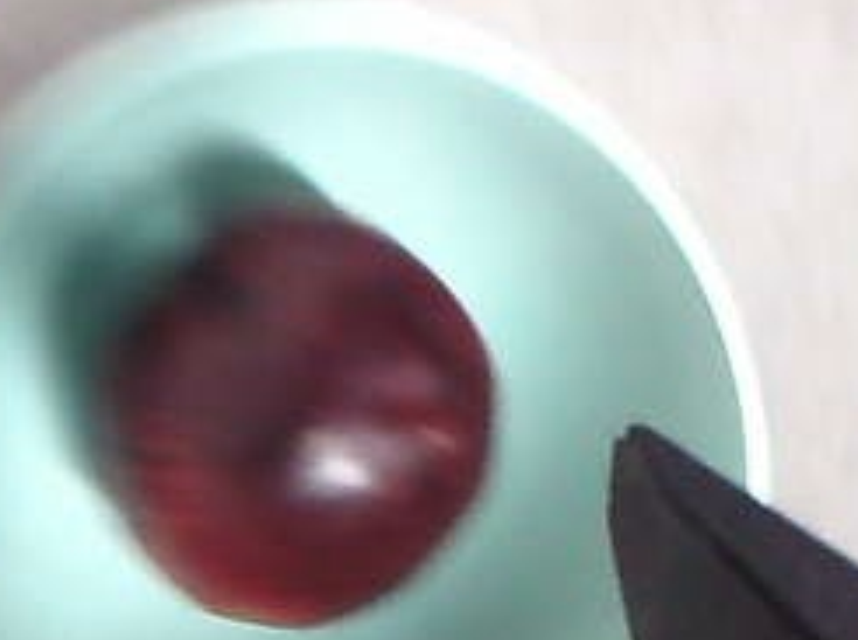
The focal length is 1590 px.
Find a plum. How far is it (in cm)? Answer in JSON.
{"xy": [302, 379], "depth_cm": 21.0}
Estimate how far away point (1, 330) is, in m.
0.254
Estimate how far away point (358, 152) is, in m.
0.263
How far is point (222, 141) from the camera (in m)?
0.258
